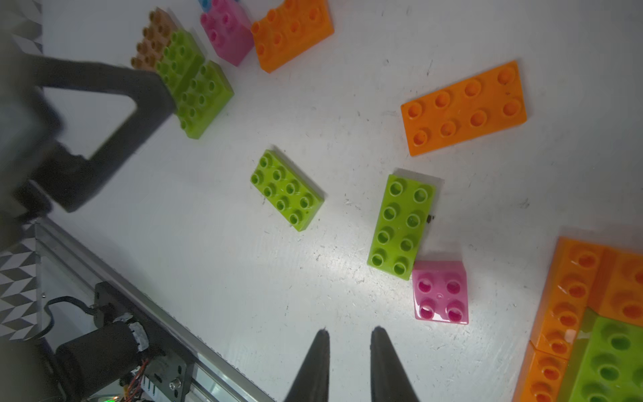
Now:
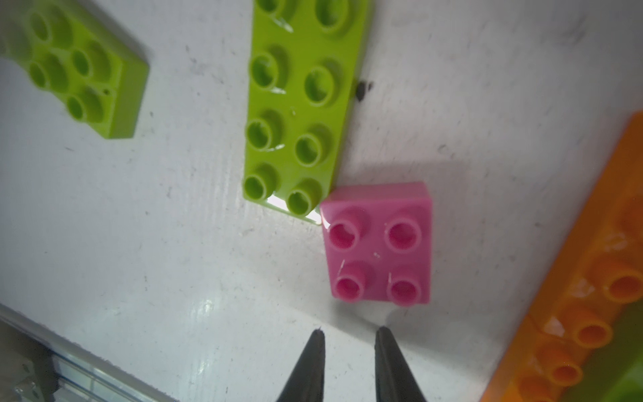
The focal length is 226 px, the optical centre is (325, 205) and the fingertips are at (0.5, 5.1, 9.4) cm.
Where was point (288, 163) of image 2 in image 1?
[394, 250]
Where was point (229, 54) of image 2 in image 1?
[365, 198]
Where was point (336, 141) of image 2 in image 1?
[418, 241]
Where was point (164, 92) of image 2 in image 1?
[327, 210]
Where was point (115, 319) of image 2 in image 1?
[255, 335]
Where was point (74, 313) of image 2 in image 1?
[227, 330]
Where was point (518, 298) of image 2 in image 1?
[522, 330]
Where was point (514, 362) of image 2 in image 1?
[526, 374]
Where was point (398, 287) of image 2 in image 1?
[452, 313]
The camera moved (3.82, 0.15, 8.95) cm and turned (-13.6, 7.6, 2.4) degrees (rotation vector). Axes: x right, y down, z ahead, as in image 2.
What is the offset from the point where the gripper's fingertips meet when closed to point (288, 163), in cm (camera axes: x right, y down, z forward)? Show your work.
In image 1: (394, 250)
Lens distortion: small
Corrected for the turn = (394, 250) rotated by (13.6, -7.6, -2.4) degrees = (362, 193)
Disparity in x = 362 − 288 = 74 px
Pixels from centre = 362 − 325 = 37 px
Depth = (focal length × move right − pixels from centre × move ahead) / disparity = (226 × 3.82 − 37 × 8.95) / 74 = (863.32 − 331.15) / 74 = 532.17 / 74 = 7.2 cm
Right of the camera = (x − centre x) × depth / focal length = (288 − 325) × 7.2 / 226 = -1.2 cm
Down from the camera = (y − centre y) × depth / focal length = (163 − 205) × 7.2 / 226 = -1.3 cm
Offset = (right, down, depth) − fingertips = (-1.2, -1.3, 7.2) − (0.5, 5.1, 9.4) = (-1.7, -6.4, -2.2) cm
Is that point where the fingertips would close? no
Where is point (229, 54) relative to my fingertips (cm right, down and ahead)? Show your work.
In image 1: (365, 198)
Lens distortion: small
Corrected for the turn = (365, 198) rotated by (13.6, -7.6, -2.4) degrees = (334, 142)
Disparity in x = 334 − 229 = 105 px
Pixels from centre = 334 − 325 = 9 px
Depth = (focal length × move right − pixels from centre × move ahead) / disparity = (226 × 3.82 − 9 × 8.95) / 105 = (863.32 − 80.55) / 105 = 782.77 / 105 = 7.5 cm
Right of the camera ≈ -3.2 cm
Down from the camera ≈ -4.7 cm
Offset = (right, down, depth) − fingertips = (-3.2, -4.7, 7.5) − (0.5, 5.1, 9.4) = (-3.7, -9.8, -1.9) cm
Is that point where the fingertips would close? no
